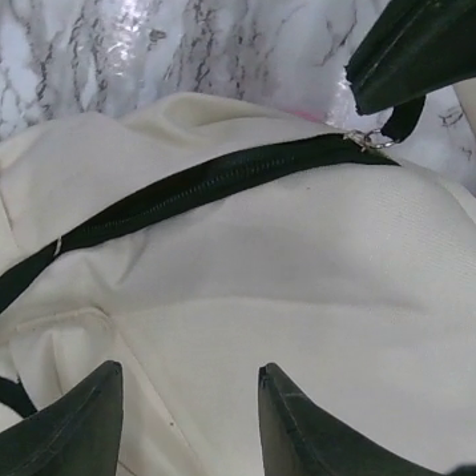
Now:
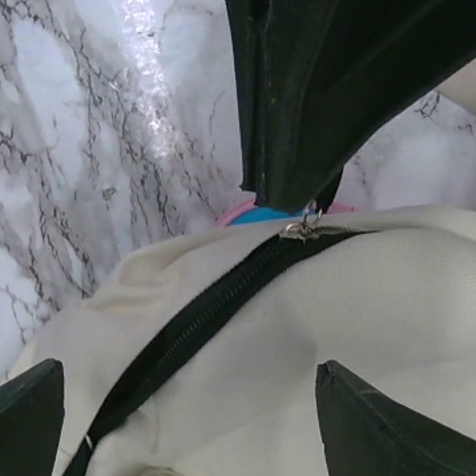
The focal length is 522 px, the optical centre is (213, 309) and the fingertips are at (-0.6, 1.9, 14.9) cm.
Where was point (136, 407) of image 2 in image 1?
[126, 233]
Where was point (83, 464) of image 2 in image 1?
[37, 268]
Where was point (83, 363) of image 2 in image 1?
[95, 170]
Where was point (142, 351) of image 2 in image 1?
[174, 175]
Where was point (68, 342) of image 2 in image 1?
[85, 141]
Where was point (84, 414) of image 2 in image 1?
[74, 218]
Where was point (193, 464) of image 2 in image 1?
[138, 317]
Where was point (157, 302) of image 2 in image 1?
[186, 147]
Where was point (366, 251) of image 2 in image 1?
[399, 183]
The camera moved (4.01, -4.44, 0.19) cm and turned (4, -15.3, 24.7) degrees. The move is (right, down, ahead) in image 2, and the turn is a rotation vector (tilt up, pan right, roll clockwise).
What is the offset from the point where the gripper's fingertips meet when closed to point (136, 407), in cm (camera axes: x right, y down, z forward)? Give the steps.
Same point in image 1: (126, 233)
Lens distortion: small
With the camera's turn undone = (126, 233) rotated by (-4, 15.3, -24.7) degrees = (247, 283)
Parallax in y = 283 - 407 = -124 px
Pixels from centre = 283 - 309 = -26 px
Depth = (focal length * move down - pixels from centre * move ahead) / parallax = (522 * (-4.44) - (-26) * 0.19) / (-124) = (-2317.68 - (-4.94)) / (-124) = -2312.74 / (-124) = 18.7 cm
Right of the camera = (x - centre x) * depth / focal length = (136 - 213) * 18.7 / 522 = -2.8 cm
Down from the camera = (y - centre y) * depth / focal length = (407 - 309) * 18.7 / 522 = 3.5 cm
Offset = (right, down, depth) - fingertips = (-2.8, 3.5, 18.7) - (-0.6, 1.9, 14.9) = (-2.2, 1.6, 3.8) cm
If I closed now, would that point be between the fingertips? no
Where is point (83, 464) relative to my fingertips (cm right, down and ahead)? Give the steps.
Same point in image 1: (37, 268)
Lens distortion: small
With the camera's turn undone = (37, 268) rotated by (-4, 15.3, -24.7) degrees = (185, 349)
Parallax in y = 349 - 464 = -115 px
Pixels from centre = 349 - 309 = 40 px
Depth = (focal length * move down - pixels from centre * move ahead) / parallax = (522 * (-4.44) - 40 * 0.19) / (-115) = (-2317.68 - 7.6) / (-115) = -2325.28 / (-115) = 20.2 cm
Right of the camera = (x - centre x) * depth / focal length = (83 - 213) * 20.2 / 522 = -5.0 cm
Down from the camera = (y - centre y) * depth / focal length = (464 - 309) * 20.2 / 522 = 6.0 cm
Offset = (right, down, depth) - fingertips = (-5.0, 6.0, 20.2) - (-0.6, 1.9, 14.9) = (-4.4, 4.1, 5.3) cm
If I closed now, would that point be between the fingertips? no
